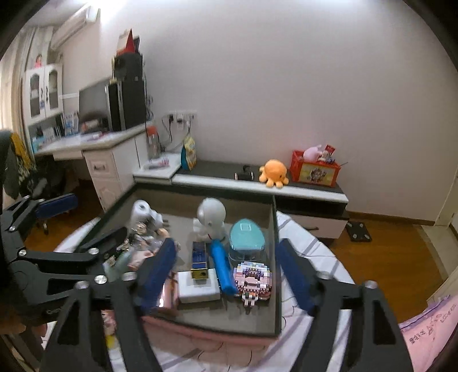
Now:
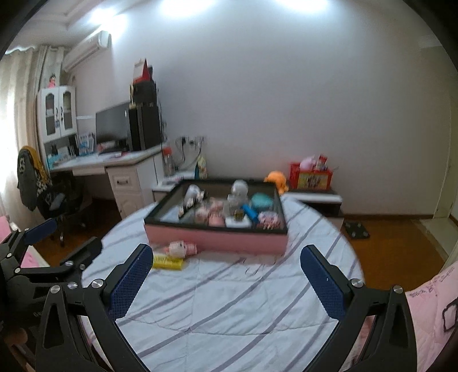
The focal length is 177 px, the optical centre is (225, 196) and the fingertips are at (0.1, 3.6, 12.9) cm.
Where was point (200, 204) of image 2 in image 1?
[140, 243]
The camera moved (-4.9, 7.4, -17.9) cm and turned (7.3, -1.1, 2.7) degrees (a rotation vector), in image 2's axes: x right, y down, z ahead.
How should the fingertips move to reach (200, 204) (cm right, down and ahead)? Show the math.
Same point in image 1: (140, 243)
Lens distortion: large, but it has little effect on this depth
With the camera's turn undone = (140, 243) rotated by (-7.3, 1.1, -2.7) degrees = (143, 272)
Disparity in y = 272 - 204 = 68 px
Pixels from centre = 272 - 196 = 76 px
Depth = (focal length * move down - pixels from centre * move ahead) / disparity = (177 * 7.4 - 76 * (-17.9)) / 68 = (1309.8 - (-1360.4)) / 68 = 2670.2 / 68 = 39.3 cm
Right of the camera: about -5.4 cm
Down from the camera: about 1.9 cm
Offset = (right, down, depth) - fingertips = (-5.4, 1.9, 39.3) - (0.1, 3.6, 12.9) = (-5.5, -1.7, 26.4) cm
Is that point where the fingertips would close? no
